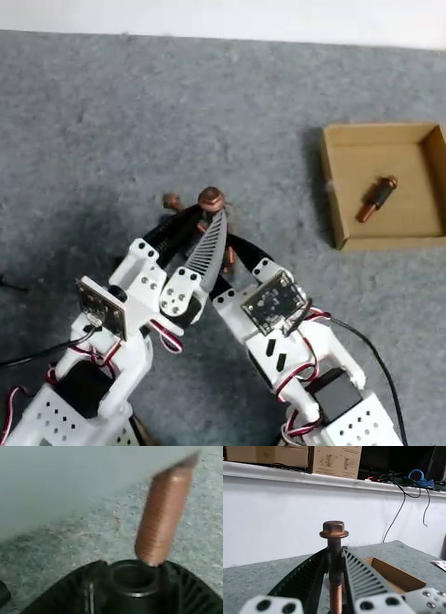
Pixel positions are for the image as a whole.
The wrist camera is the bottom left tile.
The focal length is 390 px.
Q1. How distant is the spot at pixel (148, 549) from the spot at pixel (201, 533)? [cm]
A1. 24.7 cm

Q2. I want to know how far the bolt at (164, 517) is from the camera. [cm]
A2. 10.0 cm

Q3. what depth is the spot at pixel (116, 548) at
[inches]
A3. 12.1 in

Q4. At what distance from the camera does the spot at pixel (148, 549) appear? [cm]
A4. 10.5 cm

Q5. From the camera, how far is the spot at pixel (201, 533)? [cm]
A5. 34.1 cm

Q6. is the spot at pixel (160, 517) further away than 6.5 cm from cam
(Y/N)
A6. Y

